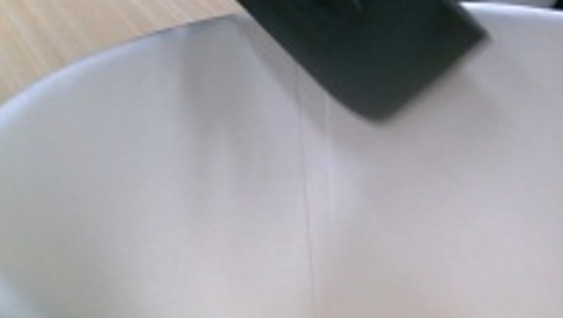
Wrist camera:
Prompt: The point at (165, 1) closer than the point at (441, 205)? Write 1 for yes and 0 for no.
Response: 0

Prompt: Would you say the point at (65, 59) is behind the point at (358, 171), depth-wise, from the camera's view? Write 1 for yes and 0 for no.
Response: 1

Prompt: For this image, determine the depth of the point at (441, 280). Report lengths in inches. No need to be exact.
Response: 4 in.

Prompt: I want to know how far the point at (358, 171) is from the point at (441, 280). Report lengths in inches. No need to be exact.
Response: 1 in.

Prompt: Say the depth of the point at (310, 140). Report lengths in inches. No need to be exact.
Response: 4 in.

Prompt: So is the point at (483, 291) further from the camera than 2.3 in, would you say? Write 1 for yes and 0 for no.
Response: 1

